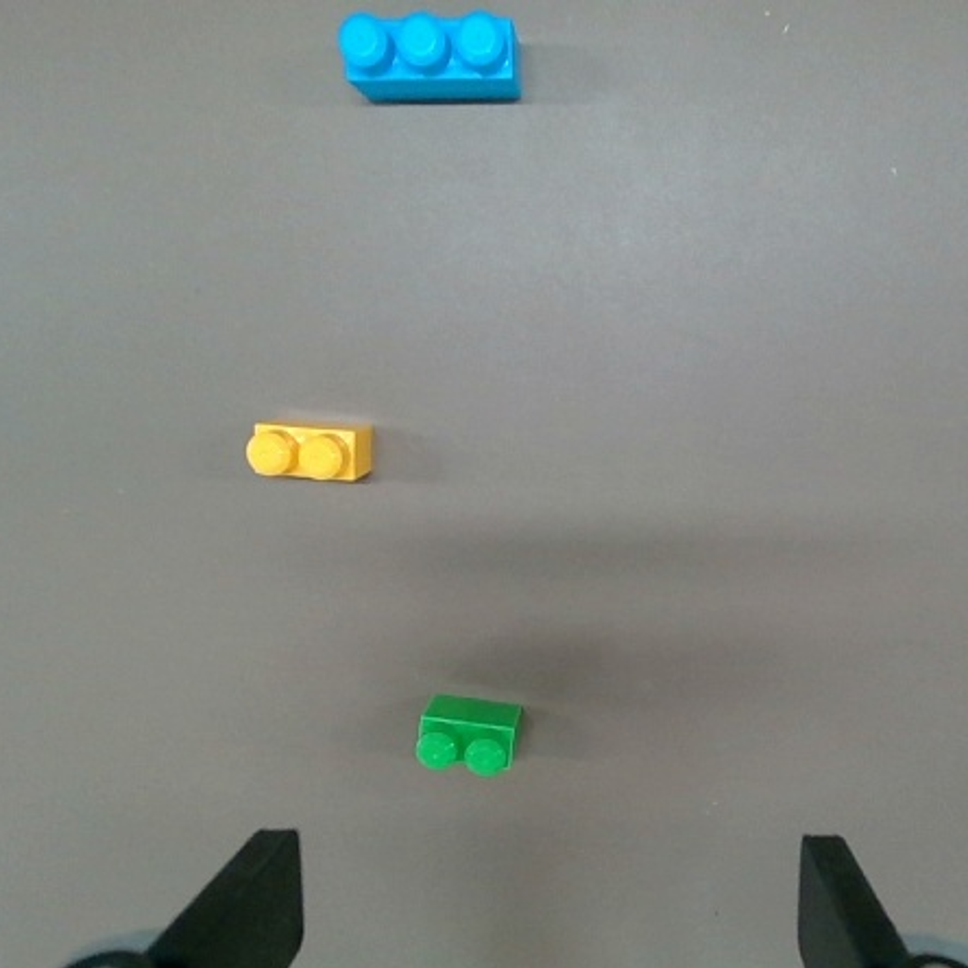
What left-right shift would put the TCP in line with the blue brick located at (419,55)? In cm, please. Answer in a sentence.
The left/right gap between the gripper fingers and the blue brick located at (419,55) measures 9.2 centimeters to the left.

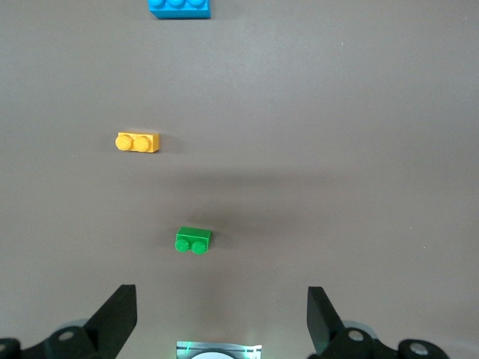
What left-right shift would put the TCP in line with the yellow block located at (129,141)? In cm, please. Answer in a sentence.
The left/right gap between the gripper fingers and the yellow block located at (129,141) measures 18.5 centimeters to the left.

